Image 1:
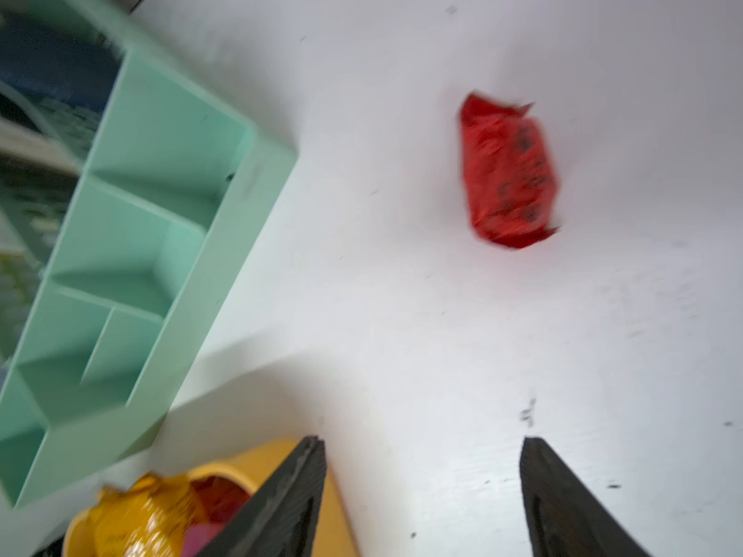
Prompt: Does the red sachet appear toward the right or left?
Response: Right

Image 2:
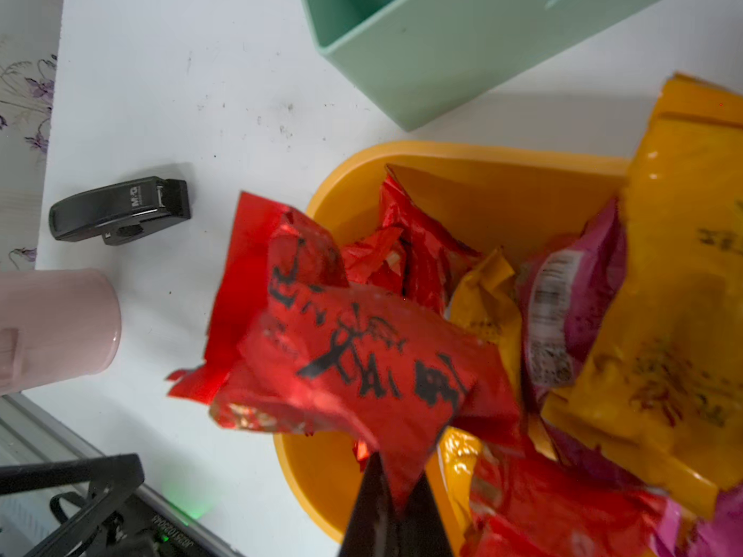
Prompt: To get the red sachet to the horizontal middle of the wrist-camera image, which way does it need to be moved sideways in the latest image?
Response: Left

